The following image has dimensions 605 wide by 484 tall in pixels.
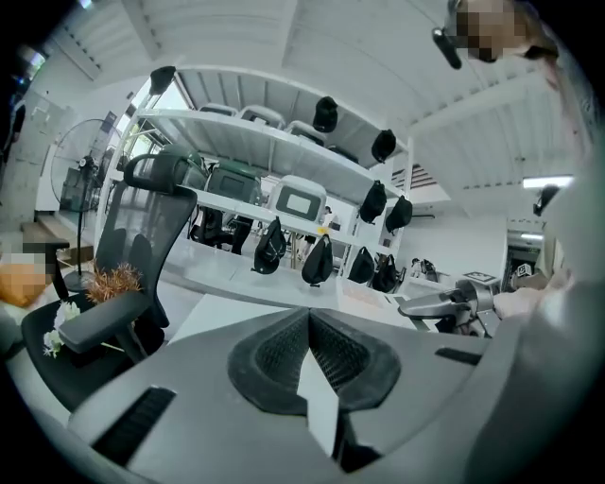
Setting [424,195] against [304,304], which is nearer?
[304,304]

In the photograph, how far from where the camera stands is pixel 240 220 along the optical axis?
1.593 meters

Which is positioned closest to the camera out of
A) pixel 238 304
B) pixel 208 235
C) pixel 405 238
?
pixel 238 304

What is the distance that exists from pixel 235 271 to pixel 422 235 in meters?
4.934

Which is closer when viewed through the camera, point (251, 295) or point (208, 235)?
point (251, 295)

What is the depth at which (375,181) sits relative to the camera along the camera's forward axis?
79.2 centimetres

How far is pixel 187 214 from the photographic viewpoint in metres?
0.451

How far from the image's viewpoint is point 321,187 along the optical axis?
0.802 m

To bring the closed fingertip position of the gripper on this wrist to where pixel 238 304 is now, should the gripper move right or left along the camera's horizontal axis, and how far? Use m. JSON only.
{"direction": "left", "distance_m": 0.247}

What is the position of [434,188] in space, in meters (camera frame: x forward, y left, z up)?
(2.799, -3.318, 1.336)

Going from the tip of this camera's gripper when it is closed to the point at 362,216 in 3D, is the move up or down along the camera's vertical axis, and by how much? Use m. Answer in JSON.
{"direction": "up", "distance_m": 0.194}

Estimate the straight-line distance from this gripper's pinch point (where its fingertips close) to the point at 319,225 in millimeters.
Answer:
635

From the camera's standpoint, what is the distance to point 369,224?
1.434m

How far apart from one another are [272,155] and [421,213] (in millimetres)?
4752

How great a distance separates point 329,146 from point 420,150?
6.245 feet

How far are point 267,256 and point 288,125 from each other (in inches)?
32.44

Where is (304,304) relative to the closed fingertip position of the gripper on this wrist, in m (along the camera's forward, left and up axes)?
(0.568, 0.008, -0.269)

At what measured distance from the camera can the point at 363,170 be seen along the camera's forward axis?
774 millimetres

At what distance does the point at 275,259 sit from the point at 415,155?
2.531 metres

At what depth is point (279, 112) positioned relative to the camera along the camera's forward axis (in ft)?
2.911

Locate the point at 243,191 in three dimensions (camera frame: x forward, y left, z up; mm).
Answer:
(738, 342, 275)

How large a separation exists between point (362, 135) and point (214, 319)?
54.47 inches

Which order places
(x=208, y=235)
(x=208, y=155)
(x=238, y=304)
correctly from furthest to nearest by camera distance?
(x=208, y=235)
(x=208, y=155)
(x=238, y=304)

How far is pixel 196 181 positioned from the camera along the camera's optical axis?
2.266ft

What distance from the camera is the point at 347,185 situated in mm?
1055

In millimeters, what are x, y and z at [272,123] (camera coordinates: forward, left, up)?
(731, 199, 730)

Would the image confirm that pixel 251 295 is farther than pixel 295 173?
No
